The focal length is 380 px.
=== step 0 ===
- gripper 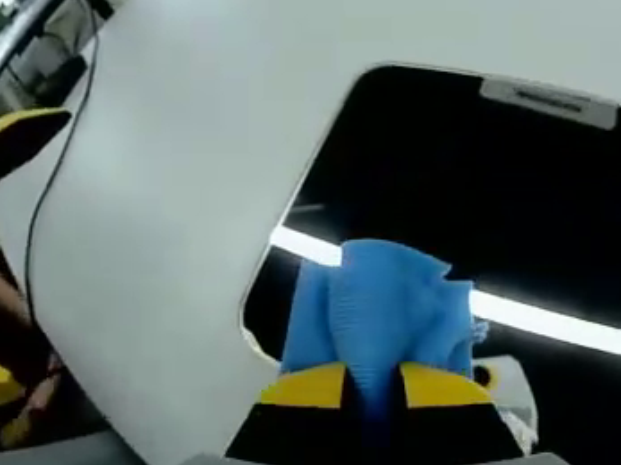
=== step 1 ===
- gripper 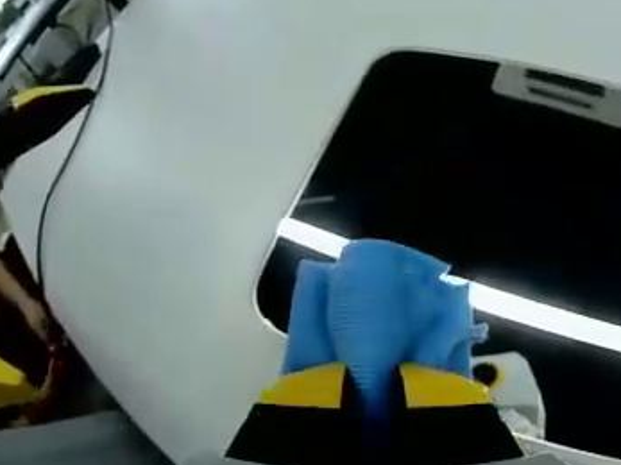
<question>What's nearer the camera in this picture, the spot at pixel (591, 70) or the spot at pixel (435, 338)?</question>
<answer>spot at pixel (435, 338)</answer>
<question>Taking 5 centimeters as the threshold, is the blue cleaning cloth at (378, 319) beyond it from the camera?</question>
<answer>Yes.</answer>
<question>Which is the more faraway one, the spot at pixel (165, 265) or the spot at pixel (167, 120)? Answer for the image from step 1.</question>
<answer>spot at pixel (167, 120)</answer>
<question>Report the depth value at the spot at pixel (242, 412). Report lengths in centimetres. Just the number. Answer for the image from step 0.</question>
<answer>15.1</answer>
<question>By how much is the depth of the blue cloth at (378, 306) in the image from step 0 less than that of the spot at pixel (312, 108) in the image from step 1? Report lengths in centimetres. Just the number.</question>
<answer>8.8</answer>
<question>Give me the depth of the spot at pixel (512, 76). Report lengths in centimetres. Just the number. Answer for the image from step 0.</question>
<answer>15.9</answer>
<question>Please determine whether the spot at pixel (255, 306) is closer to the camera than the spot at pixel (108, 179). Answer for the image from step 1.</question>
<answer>Yes.</answer>
